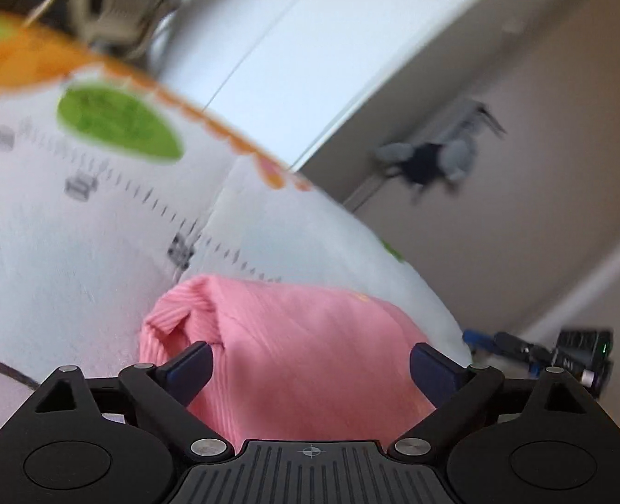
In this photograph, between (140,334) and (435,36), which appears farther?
(435,36)

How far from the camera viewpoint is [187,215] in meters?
0.303

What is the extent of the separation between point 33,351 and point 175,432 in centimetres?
13.3

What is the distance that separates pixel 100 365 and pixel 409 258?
4.141 feet

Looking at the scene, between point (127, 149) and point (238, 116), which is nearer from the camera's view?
point (127, 149)

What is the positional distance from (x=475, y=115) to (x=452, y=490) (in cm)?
131.1

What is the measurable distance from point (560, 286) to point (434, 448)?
140.1cm

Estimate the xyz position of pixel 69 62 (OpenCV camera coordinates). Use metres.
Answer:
(-0.298, -0.239, 0.308)

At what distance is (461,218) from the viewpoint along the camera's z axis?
3.974 feet

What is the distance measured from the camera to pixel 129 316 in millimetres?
191

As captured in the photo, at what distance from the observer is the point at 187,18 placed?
1007 mm

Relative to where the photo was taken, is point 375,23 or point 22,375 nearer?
point 22,375

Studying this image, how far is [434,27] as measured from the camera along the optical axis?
686 millimetres

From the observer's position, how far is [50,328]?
0.482 feet

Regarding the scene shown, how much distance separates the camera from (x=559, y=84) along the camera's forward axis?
964 millimetres

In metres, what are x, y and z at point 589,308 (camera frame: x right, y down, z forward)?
(1.117, 0.213, 1.049)

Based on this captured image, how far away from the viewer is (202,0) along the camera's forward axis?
0.971 meters
